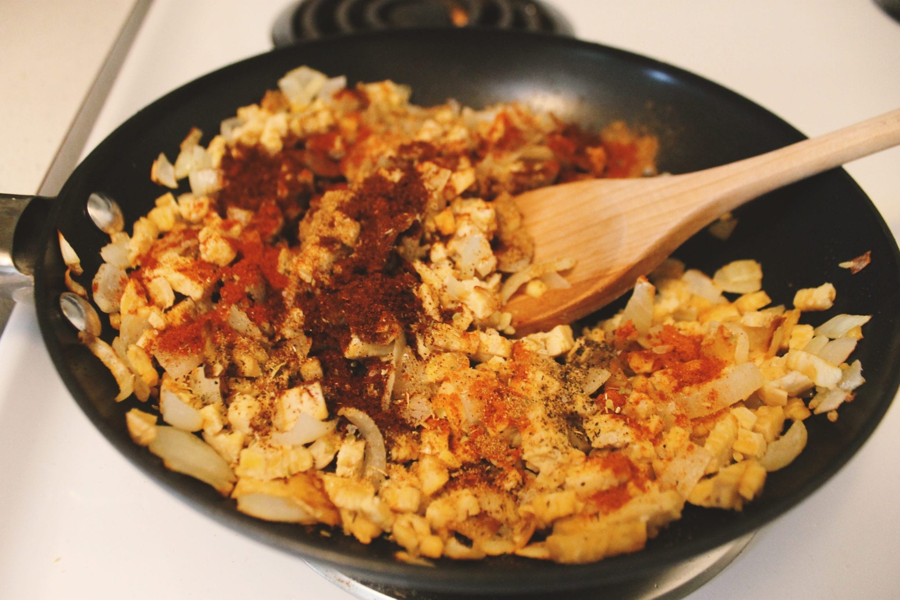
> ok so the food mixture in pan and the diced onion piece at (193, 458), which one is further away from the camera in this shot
the food mixture in pan
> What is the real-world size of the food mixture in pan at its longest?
~258 mm
